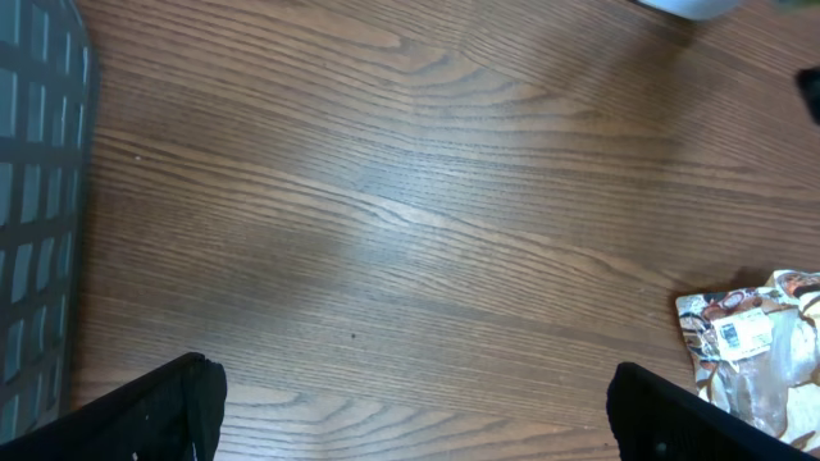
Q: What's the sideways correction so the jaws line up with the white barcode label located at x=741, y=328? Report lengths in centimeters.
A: Right: 30.1 cm.
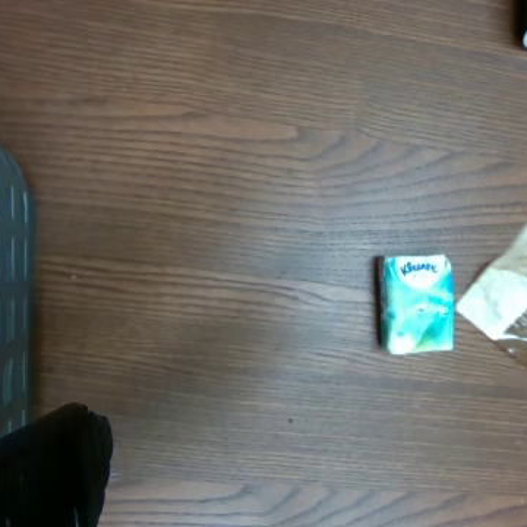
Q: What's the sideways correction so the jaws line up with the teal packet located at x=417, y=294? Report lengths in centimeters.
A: Right: 6.9 cm.
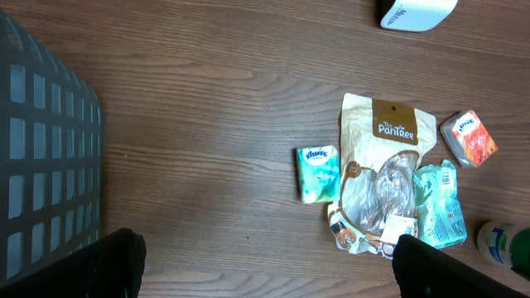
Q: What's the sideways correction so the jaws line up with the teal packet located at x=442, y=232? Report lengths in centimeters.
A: Right: 25.5 cm.
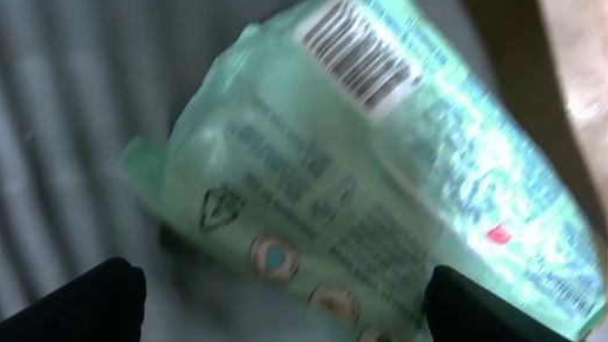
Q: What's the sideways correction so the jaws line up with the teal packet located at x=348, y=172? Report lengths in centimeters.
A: Right: 1.7 cm.
